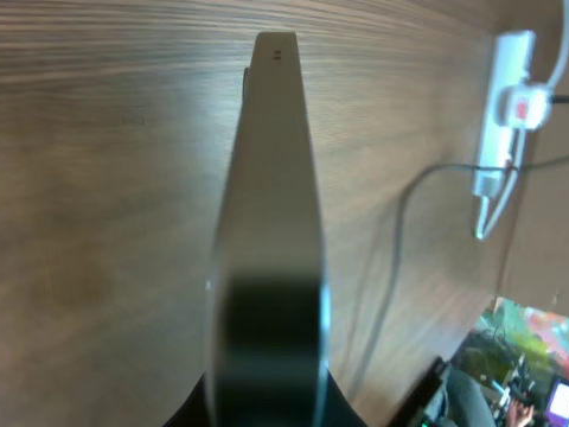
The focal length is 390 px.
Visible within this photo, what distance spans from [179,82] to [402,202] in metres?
0.250

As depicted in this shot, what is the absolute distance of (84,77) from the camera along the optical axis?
12.7 cm

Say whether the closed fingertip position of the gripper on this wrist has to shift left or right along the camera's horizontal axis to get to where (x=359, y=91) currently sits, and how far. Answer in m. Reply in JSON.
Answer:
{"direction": "right", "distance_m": 0.053}

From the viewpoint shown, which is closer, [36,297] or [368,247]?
[36,297]

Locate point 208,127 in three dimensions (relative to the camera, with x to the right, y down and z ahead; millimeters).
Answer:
(-34, -38, 170)

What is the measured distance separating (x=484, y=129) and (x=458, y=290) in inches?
10.17

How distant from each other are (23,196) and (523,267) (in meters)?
0.983

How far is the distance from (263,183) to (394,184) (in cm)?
28.5

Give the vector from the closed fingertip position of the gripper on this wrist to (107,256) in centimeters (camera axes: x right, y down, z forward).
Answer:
(-6.6, -1.7, 5.5)

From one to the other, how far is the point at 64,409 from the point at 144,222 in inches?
3.26

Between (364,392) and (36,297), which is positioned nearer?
(36,297)

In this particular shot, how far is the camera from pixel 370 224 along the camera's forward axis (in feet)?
1.035

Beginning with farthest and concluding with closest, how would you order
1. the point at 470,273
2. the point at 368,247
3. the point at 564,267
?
the point at 564,267, the point at 470,273, the point at 368,247

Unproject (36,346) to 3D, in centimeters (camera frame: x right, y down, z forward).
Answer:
(-9.2, 4.9, 13.8)

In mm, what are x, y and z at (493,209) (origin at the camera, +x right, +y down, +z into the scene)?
(343, -7, 638)

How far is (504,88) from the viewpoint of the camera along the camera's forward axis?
0.455 metres

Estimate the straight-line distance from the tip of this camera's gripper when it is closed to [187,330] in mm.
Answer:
111

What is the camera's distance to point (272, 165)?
6.4cm

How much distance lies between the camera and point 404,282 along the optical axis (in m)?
0.412

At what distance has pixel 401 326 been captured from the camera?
444mm

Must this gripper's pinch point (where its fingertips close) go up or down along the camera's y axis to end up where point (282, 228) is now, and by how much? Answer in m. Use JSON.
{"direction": "up", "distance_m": 0.032}

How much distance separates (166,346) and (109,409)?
3.5 cm

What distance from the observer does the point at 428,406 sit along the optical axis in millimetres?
554

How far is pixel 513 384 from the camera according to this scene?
199.9 centimetres

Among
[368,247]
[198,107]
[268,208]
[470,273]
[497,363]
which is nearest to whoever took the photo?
[268,208]

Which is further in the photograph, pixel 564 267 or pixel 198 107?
pixel 564 267

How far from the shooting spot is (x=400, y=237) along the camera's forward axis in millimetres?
371
